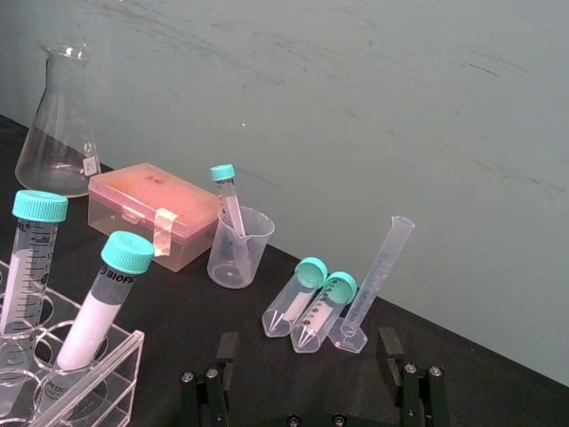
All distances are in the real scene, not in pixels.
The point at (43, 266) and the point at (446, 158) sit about 58.3 centimeters from each other.
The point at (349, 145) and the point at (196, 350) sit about 46.8 centimeters from each other.
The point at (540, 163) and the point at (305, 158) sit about 38.5 centimeters from each other.
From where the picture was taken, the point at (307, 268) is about 38.1 centimeters away.
